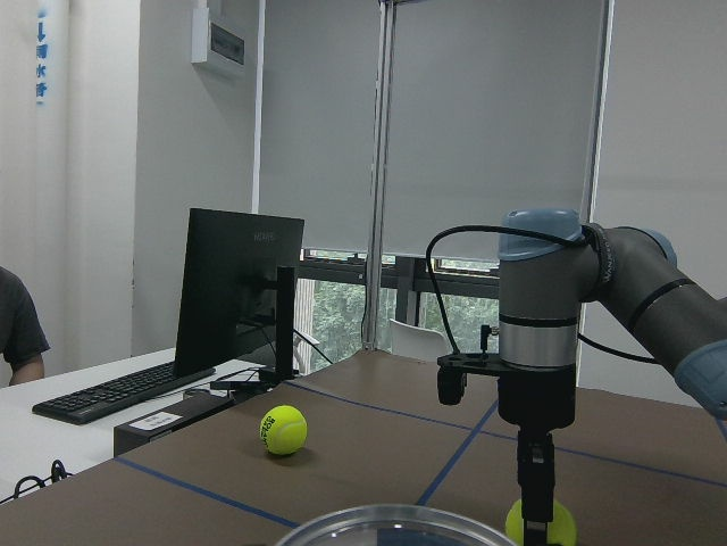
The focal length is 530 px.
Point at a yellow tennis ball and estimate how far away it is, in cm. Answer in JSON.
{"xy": [284, 427], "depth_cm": 74.2}
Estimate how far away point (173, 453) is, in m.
0.740
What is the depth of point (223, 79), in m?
2.670
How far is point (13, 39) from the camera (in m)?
2.344
